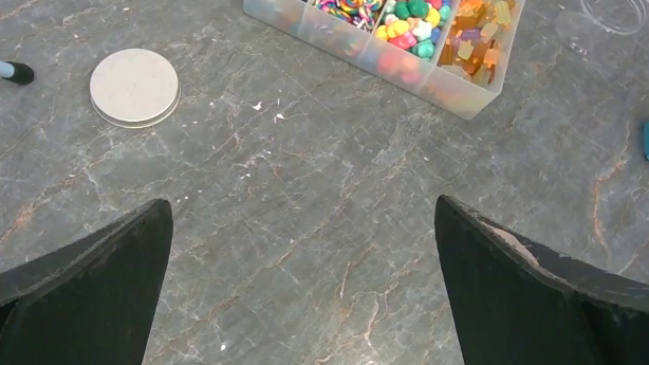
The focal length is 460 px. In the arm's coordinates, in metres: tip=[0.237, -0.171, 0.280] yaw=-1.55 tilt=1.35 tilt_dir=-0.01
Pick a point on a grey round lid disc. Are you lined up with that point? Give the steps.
Grey round lid disc: pixel (133, 86)
Where the gripper would land if it went straight down: (250, 314)
Error right in the image ≈ -0.125 m
Error up in the image ≈ 0.204 m
Image right, in the arm's axes = (cos(yaw), sin(yaw)) = (cos(-1.55), sin(-1.55)) = (0.021, -1.000)
Image up, in the arm's axes = (-sin(yaw), cos(yaw)) = (1.000, 0.021)
Move = error right × image right + error up × image up = -0.125 × (0.021, -1.000) + 0.204 × (1.000, 0.021) = (0.201, 0.129) m
Goal = tip + move = (0.237, -0.171) + (0.201, 0.129) = (0.438, -0.042) m
Distance to move = √(0.201² + 0.129²) = 0.239 m
Lined up (within 0.02 m)? 0.239 ≥ 0.02, so no
